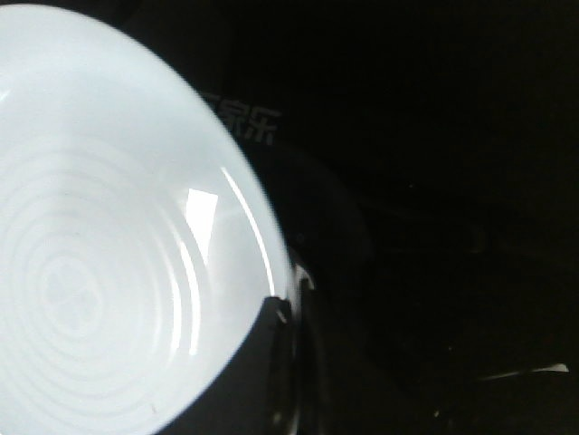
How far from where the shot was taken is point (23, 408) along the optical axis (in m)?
0.15

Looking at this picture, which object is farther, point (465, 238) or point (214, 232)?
point (465, 238)

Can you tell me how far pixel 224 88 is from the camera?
7.79 inches

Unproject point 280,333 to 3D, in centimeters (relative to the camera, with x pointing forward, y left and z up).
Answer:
(9.1, 0.1, -2.6)

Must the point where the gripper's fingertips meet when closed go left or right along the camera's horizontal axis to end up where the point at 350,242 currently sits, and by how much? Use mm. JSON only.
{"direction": "right", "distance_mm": 22}

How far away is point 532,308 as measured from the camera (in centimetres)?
15.6

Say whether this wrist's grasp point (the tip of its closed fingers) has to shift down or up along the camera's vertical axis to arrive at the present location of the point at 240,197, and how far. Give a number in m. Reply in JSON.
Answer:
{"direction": "up", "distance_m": 0.035}

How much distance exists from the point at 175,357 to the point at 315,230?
2.90 inches

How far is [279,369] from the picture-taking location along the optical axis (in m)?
0.08

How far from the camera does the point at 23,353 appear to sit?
151mm

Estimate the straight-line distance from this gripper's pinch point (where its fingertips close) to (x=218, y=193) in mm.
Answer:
44

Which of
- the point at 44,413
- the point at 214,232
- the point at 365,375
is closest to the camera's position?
the point at 365,375

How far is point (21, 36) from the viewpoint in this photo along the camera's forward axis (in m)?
0.13

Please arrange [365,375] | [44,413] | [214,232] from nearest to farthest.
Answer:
[365,375], [214,232], [44,413]

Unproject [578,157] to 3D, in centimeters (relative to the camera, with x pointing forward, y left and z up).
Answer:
(15.6, -10.1, 1.7)

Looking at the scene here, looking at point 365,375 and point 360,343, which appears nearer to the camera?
point 365,375

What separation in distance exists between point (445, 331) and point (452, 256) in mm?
27

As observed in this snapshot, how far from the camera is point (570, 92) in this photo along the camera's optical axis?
0.16 m

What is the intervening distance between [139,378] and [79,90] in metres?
0.09

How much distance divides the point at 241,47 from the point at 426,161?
0.309 ft

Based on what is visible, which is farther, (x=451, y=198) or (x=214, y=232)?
(x=451, y=198)

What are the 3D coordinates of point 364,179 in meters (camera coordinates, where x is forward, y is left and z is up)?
(0.177, -0.031, 0.011)

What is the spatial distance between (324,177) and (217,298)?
72 millimetres

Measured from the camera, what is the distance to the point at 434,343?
16.4cm

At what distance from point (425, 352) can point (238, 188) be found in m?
0.10

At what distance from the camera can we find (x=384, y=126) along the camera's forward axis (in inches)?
6.93

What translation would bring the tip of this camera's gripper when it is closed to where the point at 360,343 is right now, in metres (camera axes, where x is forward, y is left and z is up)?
(0.056, -0.025, -0.021)
